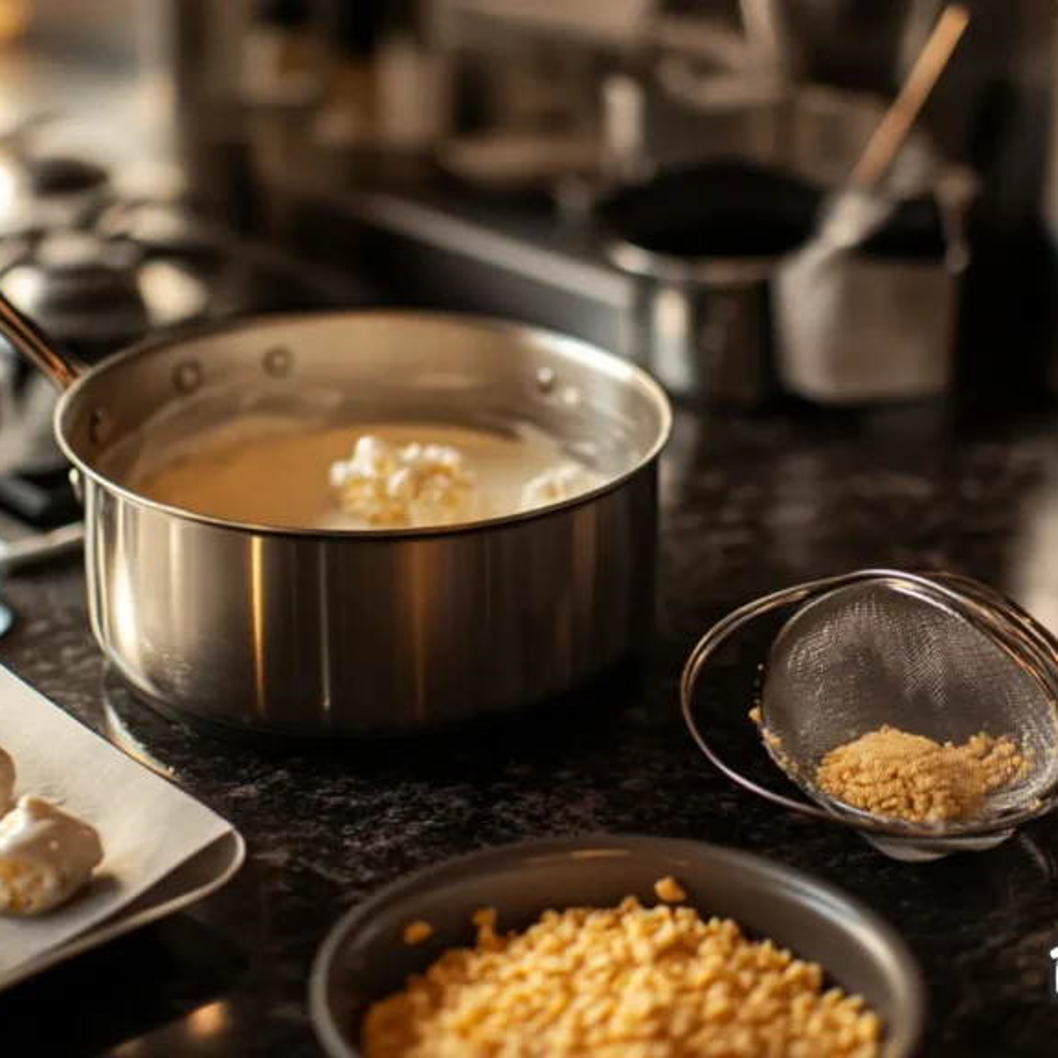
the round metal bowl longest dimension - 14.9 cm
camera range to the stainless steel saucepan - 88.4 cm
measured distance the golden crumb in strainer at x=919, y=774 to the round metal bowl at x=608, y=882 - 10.3 cm
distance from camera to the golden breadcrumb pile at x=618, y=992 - 80.7 cm
